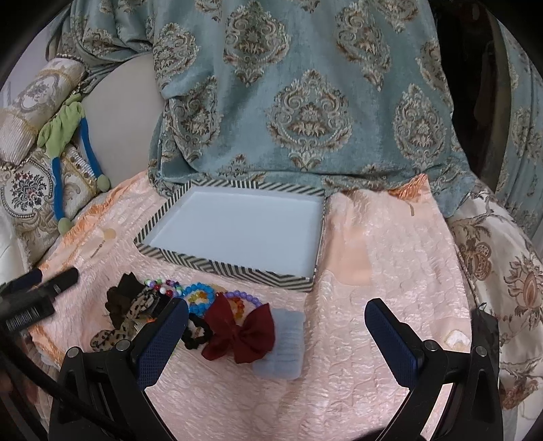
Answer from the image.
Query: Tell me the distance from the viewpoint to the dark red bow at (241, 336).
Result: About 7.8 inches.
Query: Which is further into the scene, the striped tray at (217, 264) or the pale blue clip at (285, 346)?
Result: I think the striped tray.
Query: The pale blue clip at (285, 346) to the striped tray at (217, 264), how far?
Result: My estimate is 6.0 inches.
Query: Of the two, the teal patterned blanket at (304, 101) and the leopard-print bow at (132, 315), which one is farther back?
Result: It would be the teal patterned blanket.
Query: Determine whether the brown scrunchie at (118, 301) is positioned at a distance of less than 4.3 inches from the camera.
Result: no
Query: distance from camera to point (405, 252)?
Result: Close to 12.8 inches.
